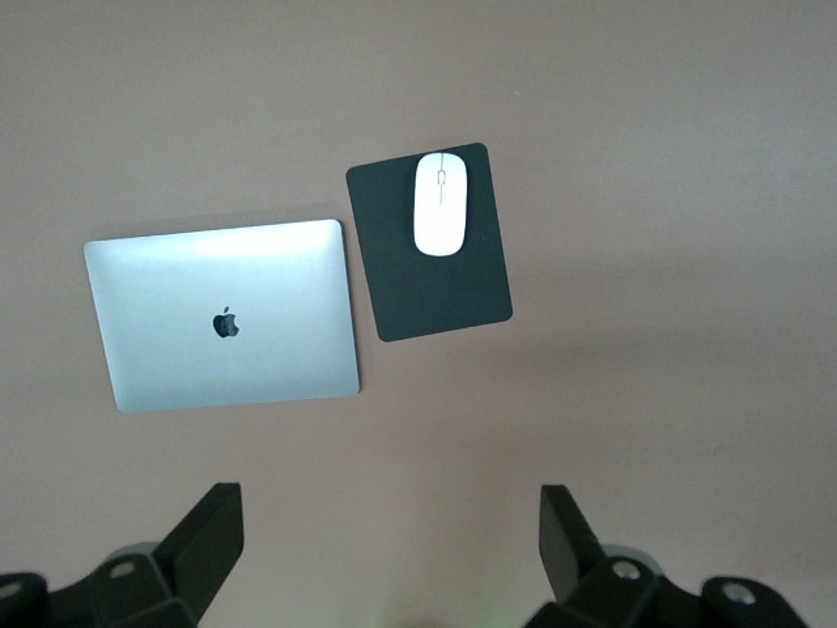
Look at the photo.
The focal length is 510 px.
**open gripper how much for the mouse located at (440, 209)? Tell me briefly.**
Just about 6 cm.

